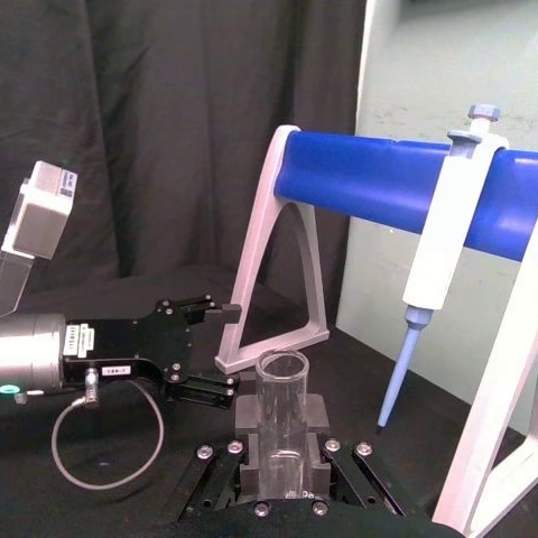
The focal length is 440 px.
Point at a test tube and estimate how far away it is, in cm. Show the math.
Position in the image: (283, 370)
Endpoints: (258, 424), (306, 424)
Apparent span = 306 − 258 = 48 px
Real span ≈ 1.5 cm
Distance = focal length × real span / apparent span = 440 × 1.5 / 48 = 13.8 cm
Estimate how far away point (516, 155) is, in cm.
28.8
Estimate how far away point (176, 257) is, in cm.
85.9
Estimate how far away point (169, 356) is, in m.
0.346
